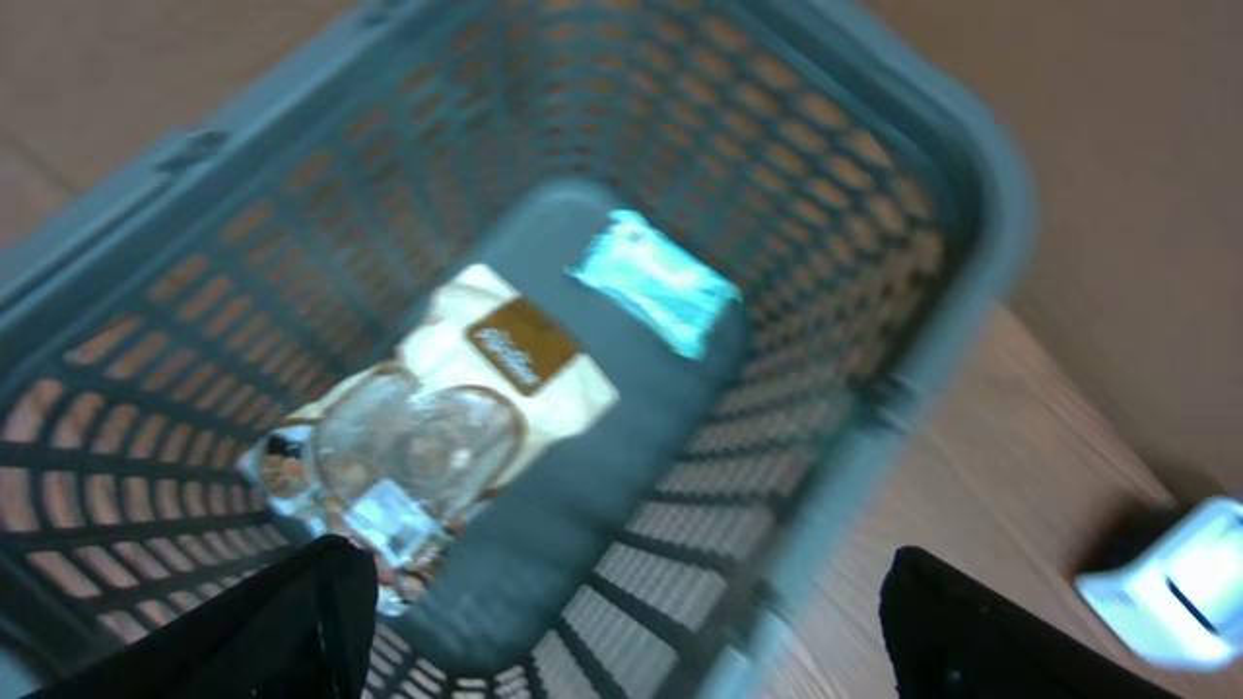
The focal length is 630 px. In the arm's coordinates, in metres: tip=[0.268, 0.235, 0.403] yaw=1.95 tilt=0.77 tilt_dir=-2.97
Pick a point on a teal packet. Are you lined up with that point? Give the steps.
Teal packet: pixel (641, 270)
Spot straight below the gripper: (514, 544)
Error right in the image ≈ 0.087 m
Error up in the image ≈ 0.212 m
Image right, in the arm's axes = (cos(yaw), sin(yaw)) = (cos(1.95), sin(1.95)) = (-0.370, 0.929)
Image up, in the arm's axes = (-sin(yaw), cos(yaw)) = (-0.929, -0.370)
Move = error right × image right + error up × image up = 0.087 × (-0.370, 0.929) + 0.212 × (-0.929, -0.370) = (-0.229, 0.002) m
Target = tip + move = (0.268, 0.235) + (-0.229, 0.002) = (0.039, 0.237) m
Length of the move = √((-0.229)² + 0.002²) = 0.229 m
Lined up (within 0.02 m)? 0.229 ≥ 0.02, so no
